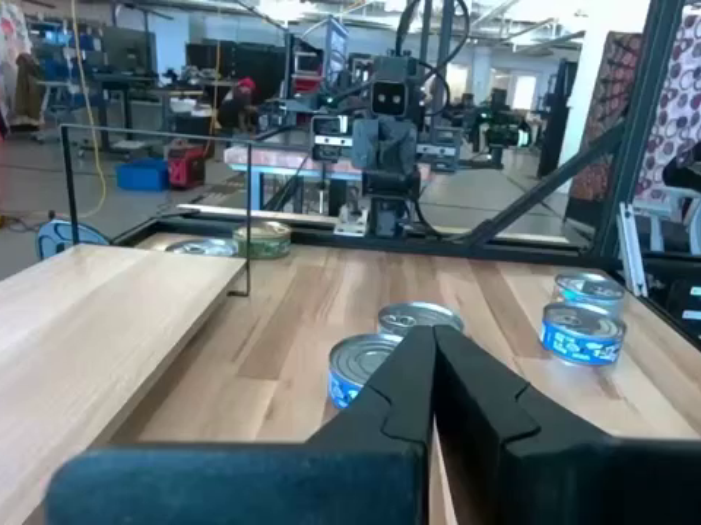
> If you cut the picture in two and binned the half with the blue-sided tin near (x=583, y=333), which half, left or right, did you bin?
right
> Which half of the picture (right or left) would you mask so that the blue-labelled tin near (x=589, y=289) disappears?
right
